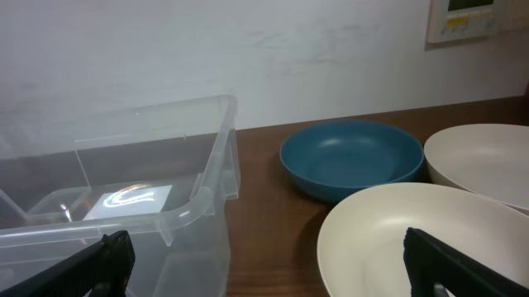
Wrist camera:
sideways move needed to align with the white bowl near [480, 226]? Measure in mm. Just the number. Count right as positive.
224

what's the side-to-side gap from the fingers to the blue bowl near [344, 156]
Measure in mm. Just the number. Use signs: + is right.
139

What forward advance puts the fingertips level with the white bowl near [480, 226]? Measure in mm. Just the number.
145

